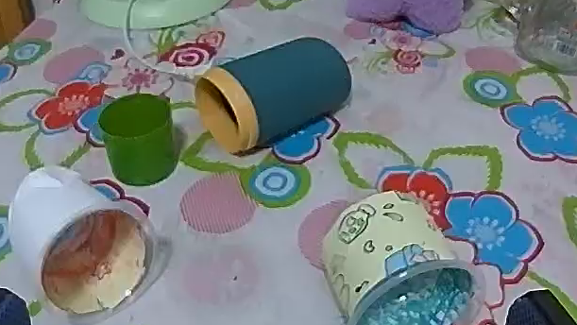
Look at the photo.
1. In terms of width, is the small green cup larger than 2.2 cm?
yep
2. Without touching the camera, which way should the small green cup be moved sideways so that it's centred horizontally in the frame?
right
